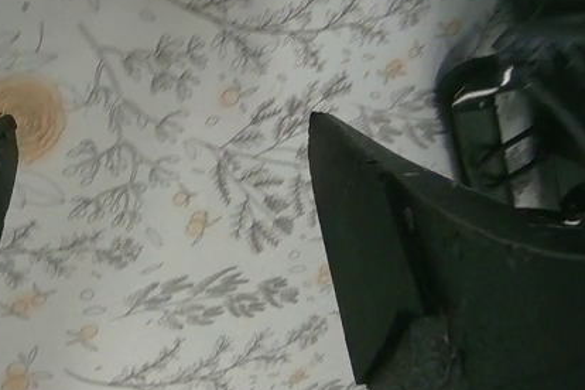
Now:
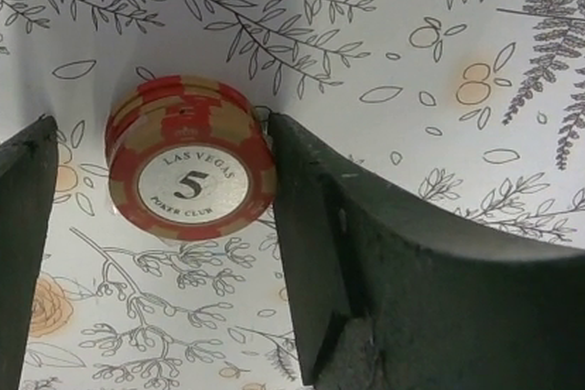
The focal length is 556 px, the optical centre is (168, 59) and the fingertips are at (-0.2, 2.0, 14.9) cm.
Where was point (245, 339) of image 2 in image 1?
[195, 154]
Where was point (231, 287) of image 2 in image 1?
[189, 91]
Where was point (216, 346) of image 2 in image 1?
[174, 164]
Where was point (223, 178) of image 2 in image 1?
out of view
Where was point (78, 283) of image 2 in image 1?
[74, 90]
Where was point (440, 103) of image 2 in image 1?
out of view
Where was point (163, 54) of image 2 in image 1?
out of view
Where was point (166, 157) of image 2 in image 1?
out of view
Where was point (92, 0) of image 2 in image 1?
out of view
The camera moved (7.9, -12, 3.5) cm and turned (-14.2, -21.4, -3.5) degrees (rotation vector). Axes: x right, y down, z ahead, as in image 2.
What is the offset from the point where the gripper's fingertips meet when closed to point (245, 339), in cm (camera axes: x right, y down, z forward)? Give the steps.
Same point in image 1: (195, 154)
Lens distortion: small
Corrected for the turn = (195, 154) rotated by (14.2, 21.4, 3.5) degrees = (415, 24)
Parallax in y = 24 - 339 = -315 px
Pixels from centre = 24 - 59 = -35 px
Depth = (focal length * move down - pixels from centre * move ahead) / parallax = (556 * (-12) - (-35) * 3.5) / (-315) = (-6672 - (-122.5)) / (-315) = -6549.5 / (-315) = 20.8 cm
Right of the camera = (x - centre x) * depth / focal length = (245 - 168) * 20.8 / 556 = 2.9 cm
Down from the camera = (y - centre y) * depth / focal length = (339 - 59) * 20.8 / 556 = 10.5 cm
From the fingertips = (right, down, depth) - fingertips = (2.9, 10.5, 20.8) - (-0.2, 2.0, 14.9) = (3.1, 8.5, 5.9) cm
Between the fingers? no
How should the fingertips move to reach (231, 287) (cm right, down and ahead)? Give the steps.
Same point in image 1: (189, 91)
Lens distortion: small
Corrected for the turn = (189, 91) rotated by (14.2, 21.4, 3.5) degrees = (416, -45)
Parallax in y = -45 - 287 = -332 px
Pixels from centre = -45 - 59 = -104 px
Depth = (focal length * move down - pixels from centre * move ahead) / parallax = (556 * (-12) - (-104) * 3.5) / (-332) = (-6672 - (-364)) / (-332) = -6308 / (-332) = 19.0 cm
Right of the camera = (x - centre x) * depth / focal length = (231 - 168) * 19.0 / 556 = 2.2 cm
Down from the camera = (y - centre y) * depth / focal length = (287 - 59) * 19.0 / 556 = 7.8 cm
From the fingertips = (right, down, depth) - fingertips = (2.2, 7.8, 19.0) - (-0.2, 2.0, 14.9) = (2.4, 5.8, 4.1) cm
Between the fingers? no
